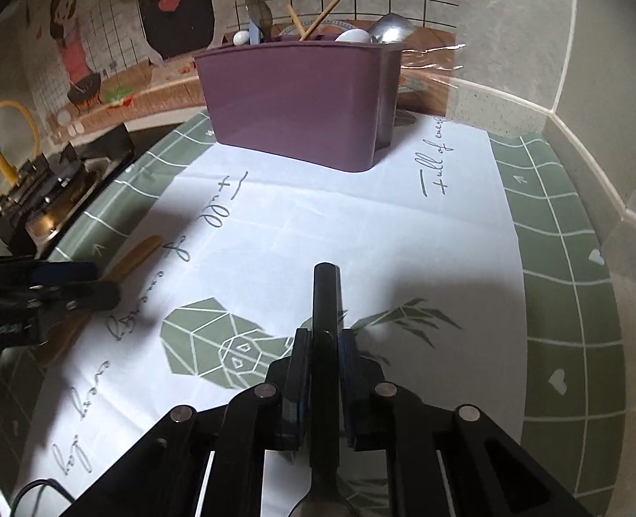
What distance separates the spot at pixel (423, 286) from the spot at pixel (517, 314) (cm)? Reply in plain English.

Straight-line distance, the spot at pixel (423, 286) to the spot at pixel (517, 314): 6.3 centimetres.

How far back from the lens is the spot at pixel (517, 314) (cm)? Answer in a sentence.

The distance between the lens and the spot at pixel (517, 314) is 12.7 centimetres.

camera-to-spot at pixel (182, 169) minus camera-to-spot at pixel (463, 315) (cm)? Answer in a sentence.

Seen from the camera, the spot at pixel (182, 169) lies further off than the spot at pixel (463, 315) by about 11.0 centimetres.

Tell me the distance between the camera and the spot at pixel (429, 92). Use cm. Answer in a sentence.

The distance from the camera to the spot at pixel (429, 92) is 26.6 centimetres.

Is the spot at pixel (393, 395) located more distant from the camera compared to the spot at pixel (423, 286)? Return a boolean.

false

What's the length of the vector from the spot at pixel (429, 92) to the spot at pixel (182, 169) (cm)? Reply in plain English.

Straight-line distance, the spot at pixel (429, 92) to the spot at pixel (182, 169): 29.1 centimetres.

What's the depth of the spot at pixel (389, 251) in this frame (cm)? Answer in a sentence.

The camera is separated from the spot at pixel (389, 251) by 16.2 centimetres.

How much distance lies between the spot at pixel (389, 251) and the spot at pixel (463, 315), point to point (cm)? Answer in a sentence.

The segment joining the spot at pixel (389, 251) and the spot at pixel (463, 315) has a length of 5.9 centimetres.

